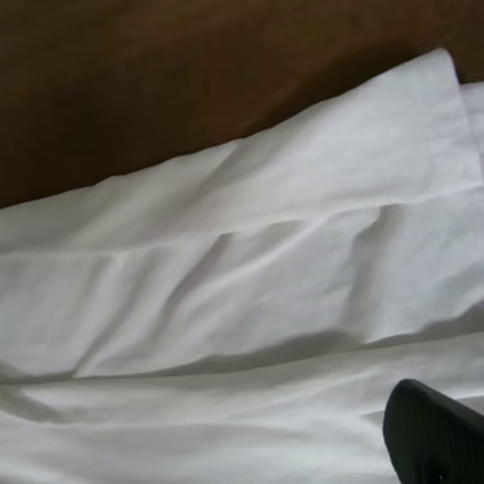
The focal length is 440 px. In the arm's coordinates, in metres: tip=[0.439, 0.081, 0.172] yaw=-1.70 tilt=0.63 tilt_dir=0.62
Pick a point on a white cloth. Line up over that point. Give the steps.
White cloth: pixel (188, 311)
Going straight down, the gripper lands at: (320, 306)
Error right in the image: about -0.086 m
Error up in the image: about -0.009 m
Image right, in the arm's axes = (cos(yaw), sin(yaw)) = (cos(-1.70), sin(-1.70)) = (-0.129, -0.992)
Image up, in the arm's axes = (-sin(yaw), cos(yaw)) = (0.992, -0.129)
Move = error right * image right + error up * image up = -0.086 * (-0.129, -0.992) + (-0.009) * (0.992, -0.129) = (0.002, 0.086) m
Goal = tip + move = (0.439, 0.081) + (0.002, 0.086) = (0.441, 0.167) m
Length of the move = sqrt(0.002^2 + 0.086^2) = 0.086 m
Already lined up (within 0.02 m)? 0.086 >= 0.02, so no
